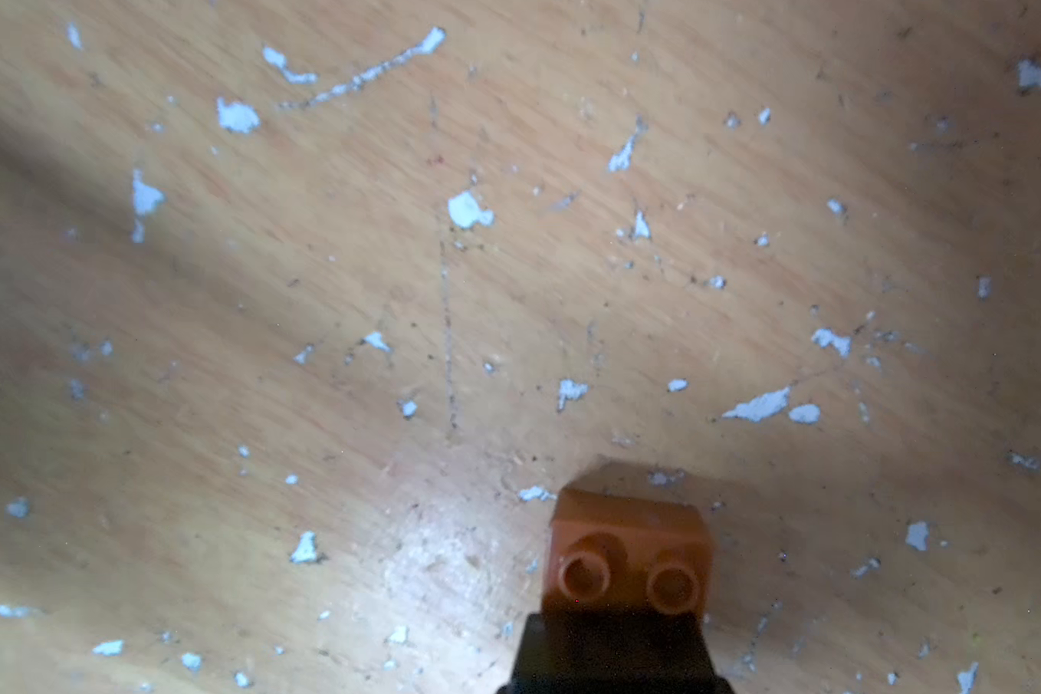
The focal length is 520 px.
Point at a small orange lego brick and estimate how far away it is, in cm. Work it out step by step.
Location: (629, 547)
Edge pixels: (551, 549), (710, 571)
Apparent span = sqrt((710 - 551)^2 + (571 - 549)^2) = 161 px
Actual span: about 2.9 cm
Distance = focal length * actual span / apparent span = 520 * 2.9 / 161 = 9.4 cm
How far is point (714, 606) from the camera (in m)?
0.12
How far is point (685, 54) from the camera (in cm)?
10.4
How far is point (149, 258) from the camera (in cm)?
11.0
